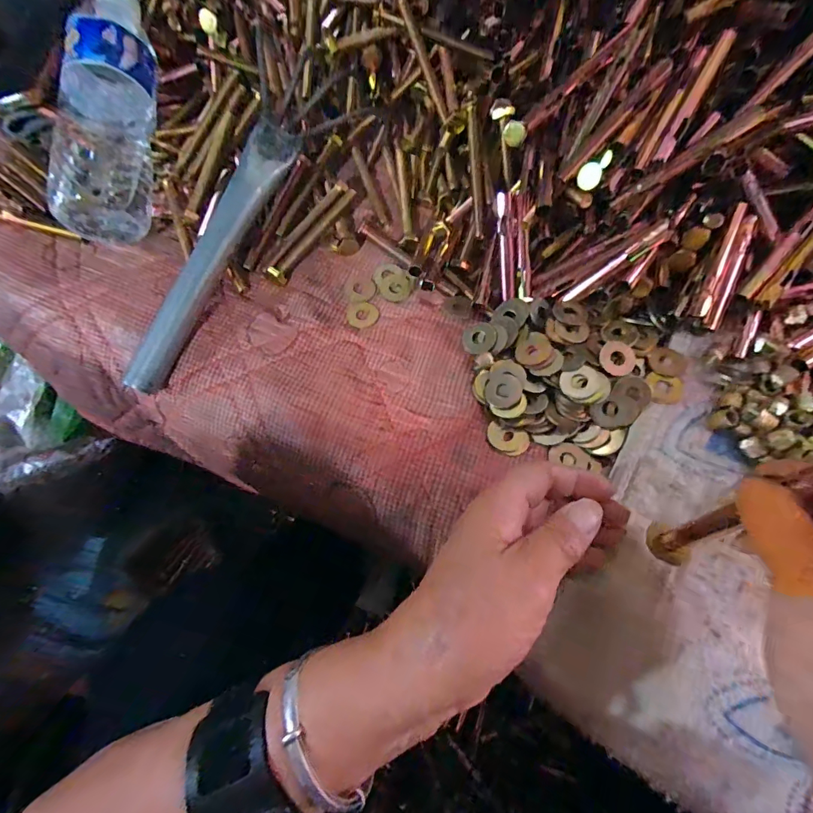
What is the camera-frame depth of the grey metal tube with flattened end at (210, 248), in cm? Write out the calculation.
Edges: (283, 127), (144, 393)
Actual size parallel to the image plane ≈ 22.1 cm
Size in pixels = √((283 − 144)² + (393 − 127)²) = 300 px
Focal length ≈ 410 px
Depth = focal length × actual size / size in pixels = 410 × 22.1 / 300 = 30.2 cm
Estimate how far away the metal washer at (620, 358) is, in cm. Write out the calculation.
Edges: (598, 359), (636, 359)
Actual size parallel to the image plane ≈ 2.6 cm
Size in pixels = 636 − 598 = 38 px
Depth = focal length × actual size / size in pixels = 410 × 2.6 / 38 = 28.1 cm
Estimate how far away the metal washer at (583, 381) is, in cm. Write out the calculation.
Edges: (558, 383), (602, 383)
Actual size parallel to the image plane ≈ 2.9 cm
Size in pixels = 602 − 558 = 44 px
Depth = focal length × actual size / size in pixels = 410 × 2.9 / 44 = 27.0 cm
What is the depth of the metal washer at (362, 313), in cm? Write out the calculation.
Edges: (346, 315), (379, 315)
Actual size parallel to the image plane ≈ 2.6 cm
Size in pixels = 379 − 346 = 33 px
Depth = focal length × actual size / size in pixels = 410 × 2.6 / 33 = 32.3 cm
